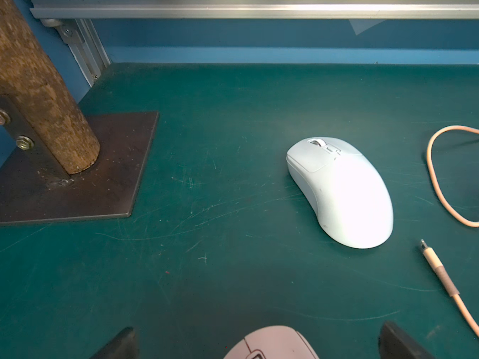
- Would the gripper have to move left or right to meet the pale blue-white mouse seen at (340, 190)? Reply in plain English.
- To line up with the pale blue-white mouse seen at (340, 190), the gripper must shift right.
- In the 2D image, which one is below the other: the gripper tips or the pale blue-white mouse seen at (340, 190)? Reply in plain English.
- The gripper tips appear below the pale blue-white mouse seen at (340, 190) in the 2D image.
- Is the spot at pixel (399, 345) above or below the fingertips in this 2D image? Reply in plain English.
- The spot at pixel (399, 345) appears below the fingertips in the 2D image.
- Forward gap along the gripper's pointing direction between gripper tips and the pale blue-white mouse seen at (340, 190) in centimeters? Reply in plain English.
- The forward offset of the pale blue-white mouse seen at (340, 190) from the gripper's fingertips along the approach axis is 10.5 centimetres.
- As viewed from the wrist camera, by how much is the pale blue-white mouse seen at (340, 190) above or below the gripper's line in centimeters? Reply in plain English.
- In the end effector frame, the vertical misalignment between the approach axis and the pale blue-white mouse seen at (340, 190) is 0.5 centimetres up.
